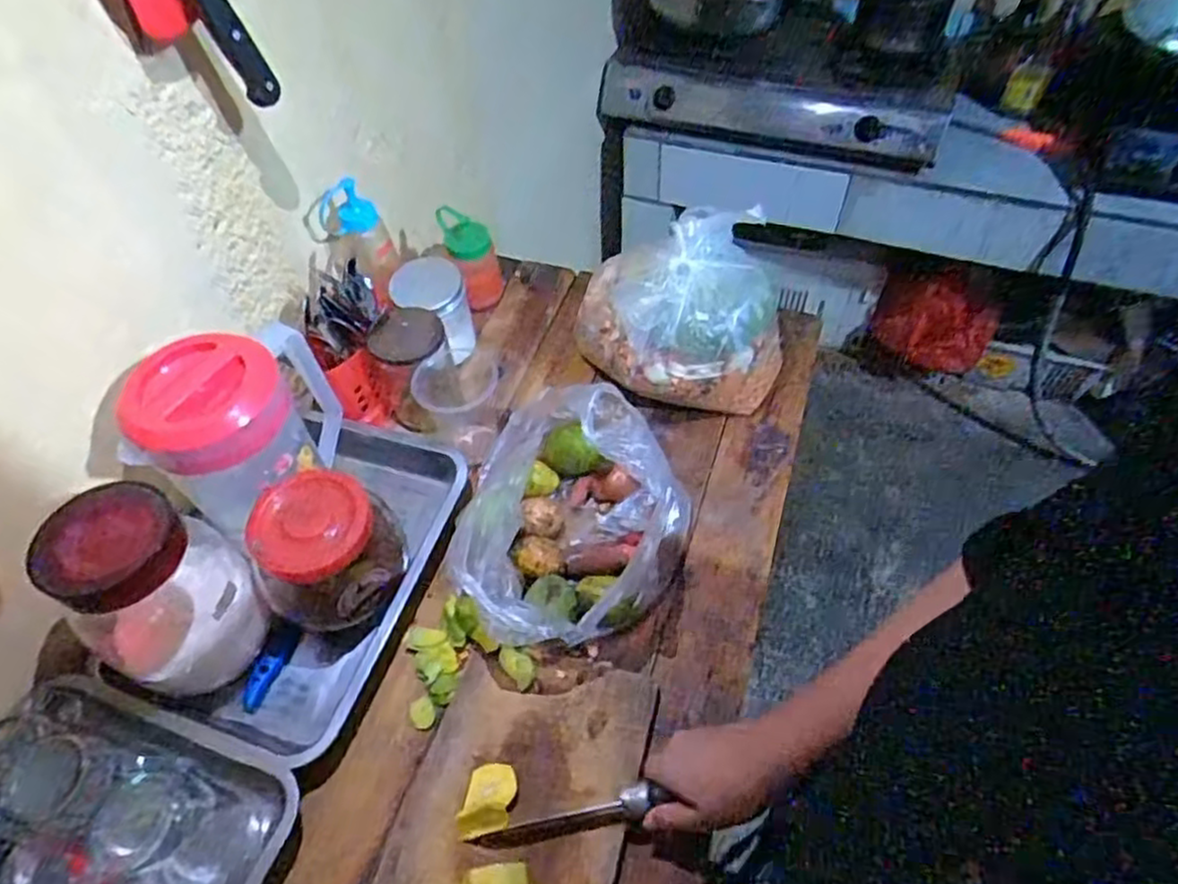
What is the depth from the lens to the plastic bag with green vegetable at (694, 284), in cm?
79.1
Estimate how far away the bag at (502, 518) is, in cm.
68.7
